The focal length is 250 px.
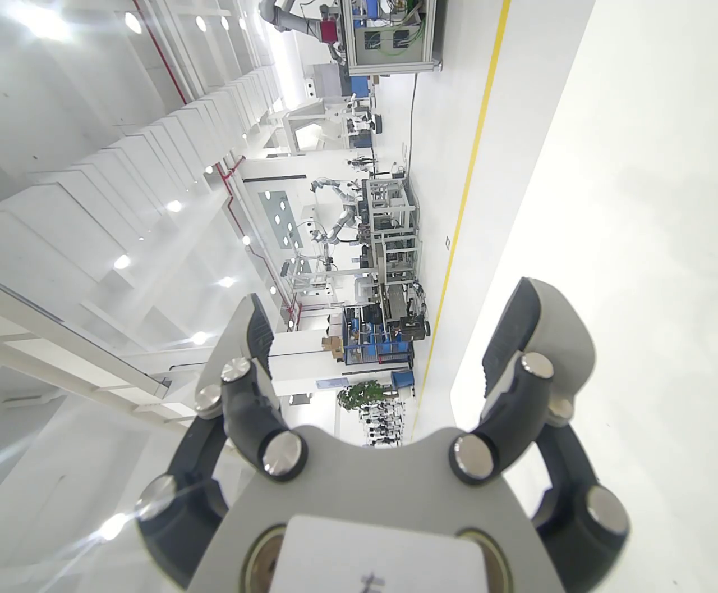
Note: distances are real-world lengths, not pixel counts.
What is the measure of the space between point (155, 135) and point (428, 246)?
3626 millimetres

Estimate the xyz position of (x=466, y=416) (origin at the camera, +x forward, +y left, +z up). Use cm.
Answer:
(68.2, -23.7, -38.2)

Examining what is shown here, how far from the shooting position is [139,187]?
2.753 metres

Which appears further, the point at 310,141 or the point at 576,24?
the point at 310,141

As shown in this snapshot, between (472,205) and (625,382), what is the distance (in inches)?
85.72

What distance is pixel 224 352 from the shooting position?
0.092m

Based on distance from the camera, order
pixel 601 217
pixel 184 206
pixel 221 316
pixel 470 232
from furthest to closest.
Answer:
pixel 221 316 > pixel 184 206 > pixel 470 232 > pixel 601 217

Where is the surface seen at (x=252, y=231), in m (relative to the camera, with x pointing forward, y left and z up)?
(6.320, 3.251, 1.178)

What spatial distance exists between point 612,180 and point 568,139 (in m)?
0.074

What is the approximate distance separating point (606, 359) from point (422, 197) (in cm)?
380.5

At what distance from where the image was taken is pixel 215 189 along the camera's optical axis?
206.87 inches

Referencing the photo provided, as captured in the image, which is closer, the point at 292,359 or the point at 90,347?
the point at 90,347

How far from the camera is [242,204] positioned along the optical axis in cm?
589.3

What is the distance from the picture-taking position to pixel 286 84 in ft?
17.528

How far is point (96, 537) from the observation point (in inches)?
136.43

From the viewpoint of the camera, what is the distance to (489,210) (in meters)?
1.884

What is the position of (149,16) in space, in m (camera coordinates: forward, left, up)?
(2.868, 2.687, 3.029)

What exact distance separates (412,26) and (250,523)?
3319 mm

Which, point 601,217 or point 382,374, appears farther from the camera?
point 382,374

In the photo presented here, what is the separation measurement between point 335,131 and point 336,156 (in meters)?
0.623

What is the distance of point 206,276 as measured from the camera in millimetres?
5149

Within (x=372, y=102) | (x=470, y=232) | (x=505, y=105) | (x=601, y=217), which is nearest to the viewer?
(x=601, y=217)

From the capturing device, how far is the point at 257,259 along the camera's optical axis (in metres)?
6.673
